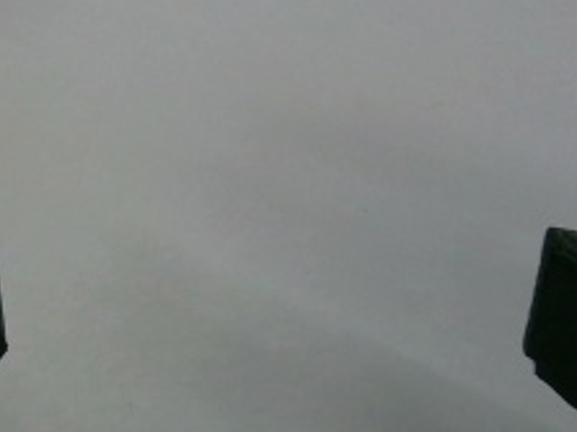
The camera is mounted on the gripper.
Operator: Work out how far the point at (19,210) is from the camera's viewpoint. Give it in inches.
Robot: Around 6.1 inches.
Operator: Find the depth of the point at (379,156). Give it in inches.
Robot: Around 6.7 inches.
Operator: dist the point at (542,239) to the point at (407,76)? Give it in inches.
Robot: Around 2.7 inches.
